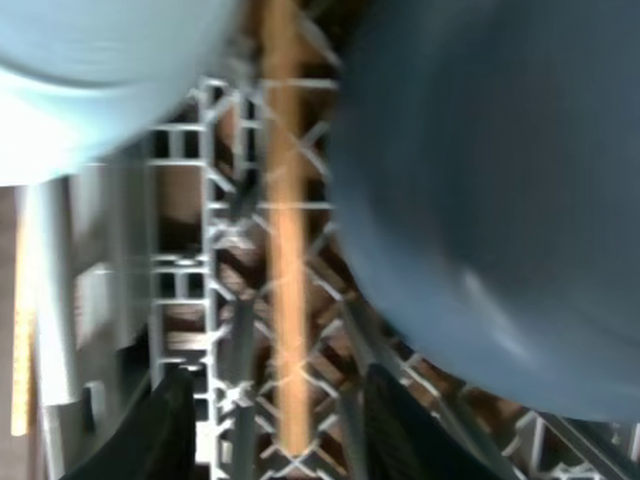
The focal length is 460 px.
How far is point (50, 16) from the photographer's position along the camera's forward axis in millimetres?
76

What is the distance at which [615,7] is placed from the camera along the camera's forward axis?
0.119 metres

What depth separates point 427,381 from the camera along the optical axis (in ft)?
0.793

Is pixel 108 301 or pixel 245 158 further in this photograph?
pixel 245 158

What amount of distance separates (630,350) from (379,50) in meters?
0.115

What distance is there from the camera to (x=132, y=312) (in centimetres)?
18.8

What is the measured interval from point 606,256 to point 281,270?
0.138 m

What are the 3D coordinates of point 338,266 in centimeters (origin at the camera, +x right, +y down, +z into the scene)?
(0.9, 1.3, 23.0)

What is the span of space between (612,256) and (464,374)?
0.061 m

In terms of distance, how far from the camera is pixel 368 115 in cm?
13.9

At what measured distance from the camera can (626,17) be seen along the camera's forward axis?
0.120 metres

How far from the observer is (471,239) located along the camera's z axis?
13.0 centimetres

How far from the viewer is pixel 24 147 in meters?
0.089

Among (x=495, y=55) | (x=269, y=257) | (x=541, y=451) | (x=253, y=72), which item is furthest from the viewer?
(x=541, y=451)

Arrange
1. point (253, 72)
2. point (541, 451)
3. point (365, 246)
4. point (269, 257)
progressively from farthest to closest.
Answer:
point (541, 451)
point (269, 257)
point (253, 72)
point (365, 246)

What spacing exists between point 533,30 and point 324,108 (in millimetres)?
108

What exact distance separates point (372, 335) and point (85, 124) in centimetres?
16.4

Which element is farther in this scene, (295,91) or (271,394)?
(271,394)

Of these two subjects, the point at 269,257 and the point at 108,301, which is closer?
the point at 108,301

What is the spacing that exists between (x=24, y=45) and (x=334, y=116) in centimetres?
9.9

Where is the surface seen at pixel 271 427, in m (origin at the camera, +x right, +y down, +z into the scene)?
(-0.026, 0.100, 0.244)

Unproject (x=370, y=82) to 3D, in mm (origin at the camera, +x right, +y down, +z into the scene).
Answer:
(15, -47, 138)

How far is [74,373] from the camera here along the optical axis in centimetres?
13.8
